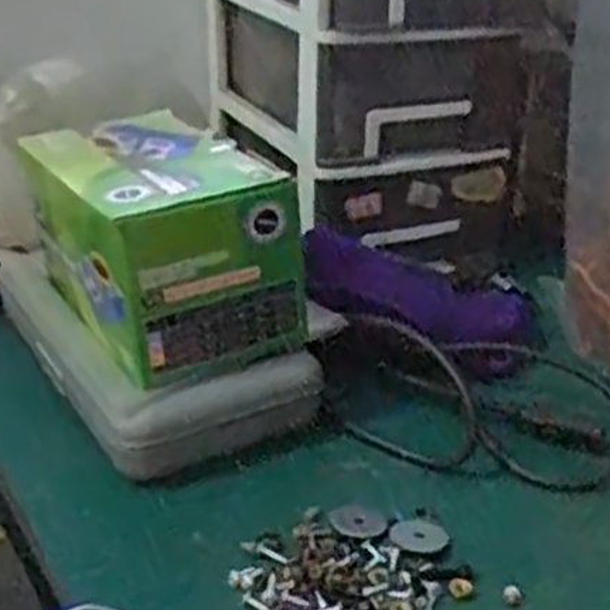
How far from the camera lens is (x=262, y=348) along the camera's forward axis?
543mm

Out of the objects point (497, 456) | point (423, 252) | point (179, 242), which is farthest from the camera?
point (423, 252)

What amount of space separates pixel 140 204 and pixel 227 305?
0.07 m

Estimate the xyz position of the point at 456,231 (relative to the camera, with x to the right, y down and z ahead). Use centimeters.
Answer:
(12.0, -5.9, 76.2)

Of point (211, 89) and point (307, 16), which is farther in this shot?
point (211, 89)

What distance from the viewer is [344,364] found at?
57.2 centimetres

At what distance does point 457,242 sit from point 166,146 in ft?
0.93

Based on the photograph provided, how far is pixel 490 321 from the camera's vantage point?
0.67 metres

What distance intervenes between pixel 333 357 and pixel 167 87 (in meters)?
0.31

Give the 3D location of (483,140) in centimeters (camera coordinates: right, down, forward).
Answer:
(13.9, -12.8, 74.7)

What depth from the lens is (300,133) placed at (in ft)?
2.30

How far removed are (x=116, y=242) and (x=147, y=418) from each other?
96 millimetres

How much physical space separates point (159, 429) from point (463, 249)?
34.1 centimetres

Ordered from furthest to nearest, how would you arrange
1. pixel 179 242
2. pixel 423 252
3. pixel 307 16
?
pixel 423 252
pixel 307 16
pixel 179 242

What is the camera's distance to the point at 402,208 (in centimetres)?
72.4

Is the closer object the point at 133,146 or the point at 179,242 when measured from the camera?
the point at 179,242

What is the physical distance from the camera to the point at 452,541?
481mm

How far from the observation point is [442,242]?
75.6 centimetres

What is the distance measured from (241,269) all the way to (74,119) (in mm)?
231

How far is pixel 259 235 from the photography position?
518 millimetres

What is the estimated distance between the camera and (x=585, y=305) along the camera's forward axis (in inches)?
25.83

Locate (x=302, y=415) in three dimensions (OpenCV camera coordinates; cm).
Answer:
(-0.1, 6.4, 55.9)

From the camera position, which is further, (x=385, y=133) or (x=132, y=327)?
(x=385, y=133)
